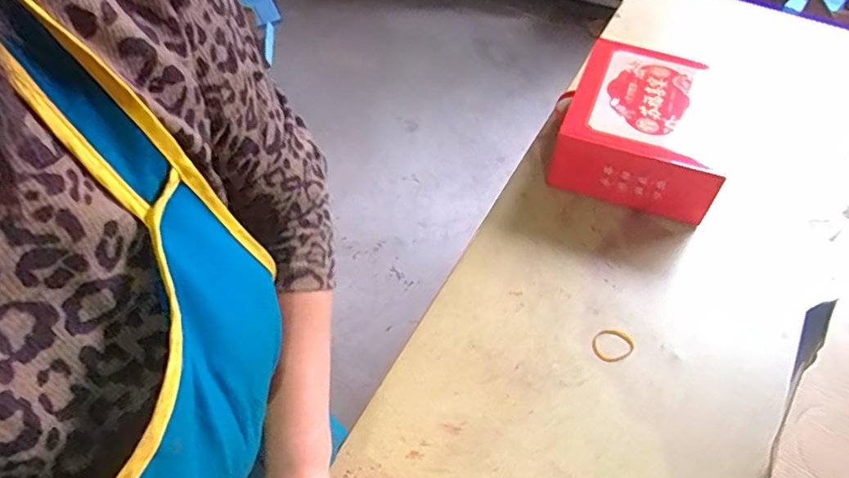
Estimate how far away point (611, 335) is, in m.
0.78
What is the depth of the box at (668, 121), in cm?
99.8
